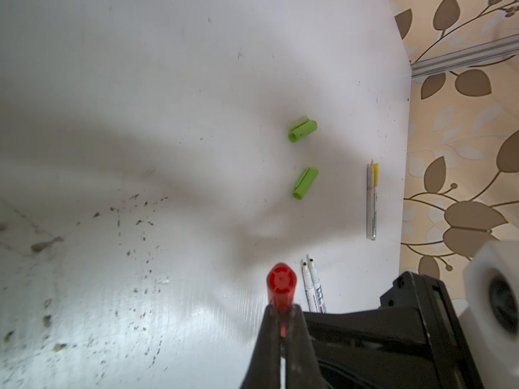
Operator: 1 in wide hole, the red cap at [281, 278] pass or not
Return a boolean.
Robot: True
